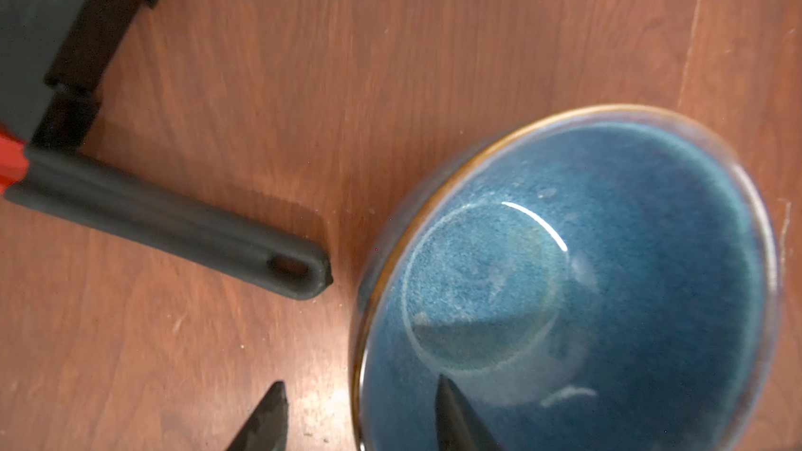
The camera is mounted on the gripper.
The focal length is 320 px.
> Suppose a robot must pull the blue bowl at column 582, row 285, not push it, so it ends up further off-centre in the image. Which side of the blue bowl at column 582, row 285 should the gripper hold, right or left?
Right.
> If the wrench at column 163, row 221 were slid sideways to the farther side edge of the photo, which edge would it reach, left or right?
Right.
